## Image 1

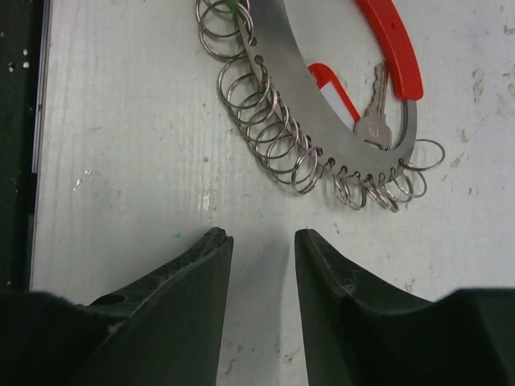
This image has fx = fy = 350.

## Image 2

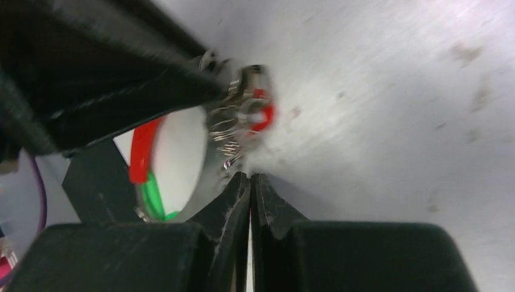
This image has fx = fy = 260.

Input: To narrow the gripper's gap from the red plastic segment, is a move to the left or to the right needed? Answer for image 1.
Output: right
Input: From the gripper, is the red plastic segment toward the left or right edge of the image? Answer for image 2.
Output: left
